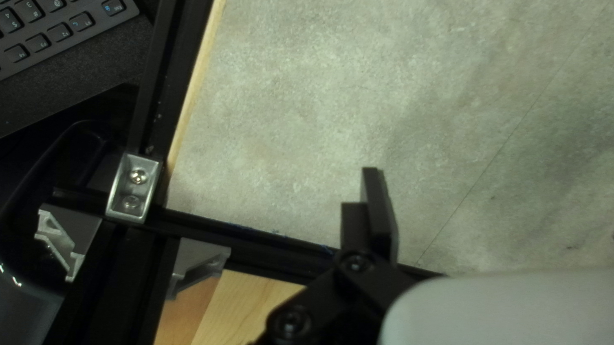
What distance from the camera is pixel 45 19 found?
33.9 cm

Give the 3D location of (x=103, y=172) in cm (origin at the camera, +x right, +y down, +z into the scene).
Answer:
(-15.1, 0.0, 33.1)

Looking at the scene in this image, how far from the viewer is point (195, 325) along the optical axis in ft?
1.03

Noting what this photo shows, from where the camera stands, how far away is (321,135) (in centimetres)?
23.4

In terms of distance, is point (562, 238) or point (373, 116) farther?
point (562, 238)

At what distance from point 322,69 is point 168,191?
109 mm

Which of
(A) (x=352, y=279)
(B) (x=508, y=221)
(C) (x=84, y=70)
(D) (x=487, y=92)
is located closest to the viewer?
(A) (x=352, y=279)

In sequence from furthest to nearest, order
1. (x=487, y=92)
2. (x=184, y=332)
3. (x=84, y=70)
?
(x=84, y=70) → (x=184, y=332) → (x=487, y=92)

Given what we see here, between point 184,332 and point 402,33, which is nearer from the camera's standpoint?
point 402,33

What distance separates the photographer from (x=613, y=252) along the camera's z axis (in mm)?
311

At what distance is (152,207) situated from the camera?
0.24 meters

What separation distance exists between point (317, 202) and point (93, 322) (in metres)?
0.13

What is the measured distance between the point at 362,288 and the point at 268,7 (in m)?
0.14

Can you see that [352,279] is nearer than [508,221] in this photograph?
Yes

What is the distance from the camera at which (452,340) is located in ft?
0.23

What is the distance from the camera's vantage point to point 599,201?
0.28 meters

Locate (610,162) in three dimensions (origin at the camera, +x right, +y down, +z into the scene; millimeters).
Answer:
(188, -6, 263)

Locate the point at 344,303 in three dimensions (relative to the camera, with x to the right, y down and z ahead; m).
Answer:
(0.009, 0.031, 0.102)

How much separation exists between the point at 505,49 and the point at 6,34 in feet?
1.17

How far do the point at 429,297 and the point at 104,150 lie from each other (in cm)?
32.7

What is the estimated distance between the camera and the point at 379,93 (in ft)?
0.73

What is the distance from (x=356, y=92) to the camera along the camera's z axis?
0.22 metres

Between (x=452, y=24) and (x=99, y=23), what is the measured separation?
0.891 feet
